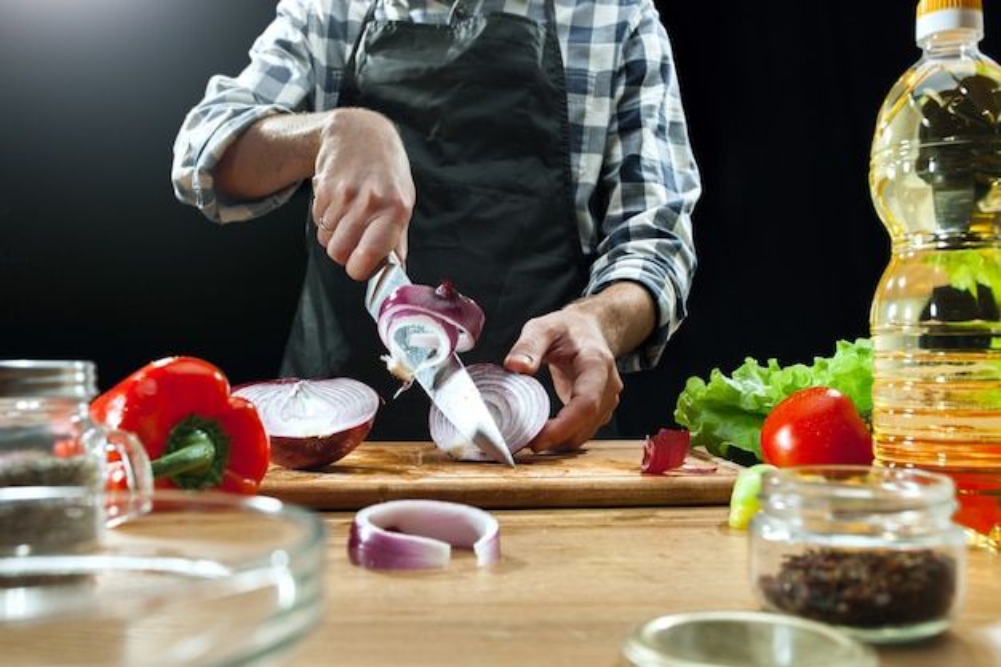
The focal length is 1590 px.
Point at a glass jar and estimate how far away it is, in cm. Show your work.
Pixel: (859, 549)
Edges: (750, 525), (965, 573)
Span in pixels = √((965 − 750)² + (573 − 525)²) = 220 px
Real span ≈ 8.6 cm
Depth = focal length × real span / span in pixels = 1590 × 8.6 / 220 = 62.2 cm
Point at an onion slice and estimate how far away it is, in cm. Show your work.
Pixel: (421, 535)
Edges: (347, 539), (499, 531)
Span in pixels = √((499 − 347)² + (539 − 531)²) = 152 px
Real span ≈ 7.0 cm
Depth = focal length × real span / span in pixels = 1590 × 7.0 / 152 = 73.2 cm
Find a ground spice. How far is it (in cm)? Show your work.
Pixel: (864, 586)
Edges: (758, 584), (955, 586)
Span in pixels = √((955 − 758)² + (586 − 584)²) = 197 px
Real span ≈ 7.6 cm
Depth = focal length × real span / span in pixels = 1590 × 7.6 / 197 = 61.3 cm
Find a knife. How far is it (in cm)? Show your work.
Pixel: (442, 375)
Edges: (376, 272), (509, 466)
Span in pixels = √((509 − 376)² + (466 − 272)²) = 235 px
Real span ≈ 15.0 cm
Depth = focal length × real span / span in pixels = 1590 × 15.0 / 235 = 101.5 cm
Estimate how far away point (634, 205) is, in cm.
135.1
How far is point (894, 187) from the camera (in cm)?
84.6
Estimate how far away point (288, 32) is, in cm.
135.3
